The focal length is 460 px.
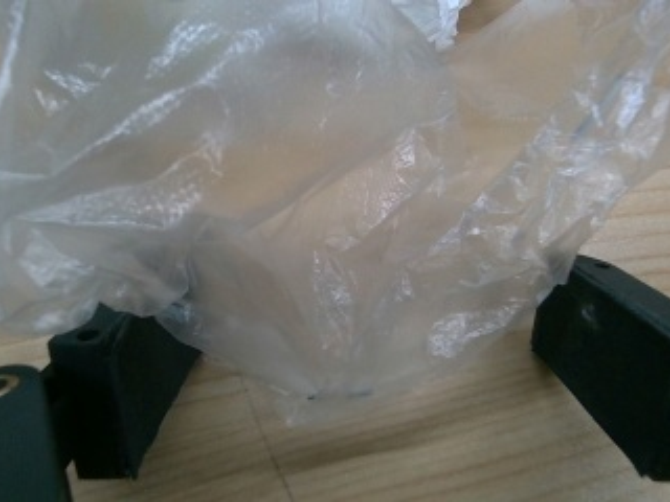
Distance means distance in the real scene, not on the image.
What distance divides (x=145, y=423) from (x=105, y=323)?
0.058 ft

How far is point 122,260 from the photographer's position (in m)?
0.075

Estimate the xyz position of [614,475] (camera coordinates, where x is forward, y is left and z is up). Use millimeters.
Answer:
(94, -57, -46)

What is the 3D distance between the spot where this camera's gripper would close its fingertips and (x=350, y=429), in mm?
36

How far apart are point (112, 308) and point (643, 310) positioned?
0.276 ft

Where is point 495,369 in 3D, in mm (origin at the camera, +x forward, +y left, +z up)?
(99, -35, -26)

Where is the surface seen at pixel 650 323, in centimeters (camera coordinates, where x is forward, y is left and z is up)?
(6.7, -4.6, -1.1)

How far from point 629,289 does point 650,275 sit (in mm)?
49

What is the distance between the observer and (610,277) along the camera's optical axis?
80 mm

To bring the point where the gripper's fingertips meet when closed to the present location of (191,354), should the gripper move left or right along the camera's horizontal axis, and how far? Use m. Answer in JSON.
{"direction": "left", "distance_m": 0.036}

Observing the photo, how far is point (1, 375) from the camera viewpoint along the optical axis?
0.202ft

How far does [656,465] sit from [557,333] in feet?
0.081

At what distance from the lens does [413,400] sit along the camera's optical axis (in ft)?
0.316

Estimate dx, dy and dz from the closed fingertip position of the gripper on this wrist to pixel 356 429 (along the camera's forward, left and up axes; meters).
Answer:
(-0.021, 0.002, -0.029)

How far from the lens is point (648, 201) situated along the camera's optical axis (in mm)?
125

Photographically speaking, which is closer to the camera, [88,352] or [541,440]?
[88,352]

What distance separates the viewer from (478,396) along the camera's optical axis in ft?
0.329

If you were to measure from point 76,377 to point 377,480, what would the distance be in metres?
0.060

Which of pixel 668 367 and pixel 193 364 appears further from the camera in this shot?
pixel 193 364

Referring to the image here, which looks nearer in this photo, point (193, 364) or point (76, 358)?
point (76, 358)

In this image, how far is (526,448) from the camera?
9.6 cm

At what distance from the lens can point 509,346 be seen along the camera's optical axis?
0.093 metres

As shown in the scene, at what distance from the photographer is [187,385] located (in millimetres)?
95

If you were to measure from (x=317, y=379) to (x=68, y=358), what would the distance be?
0.039 metres
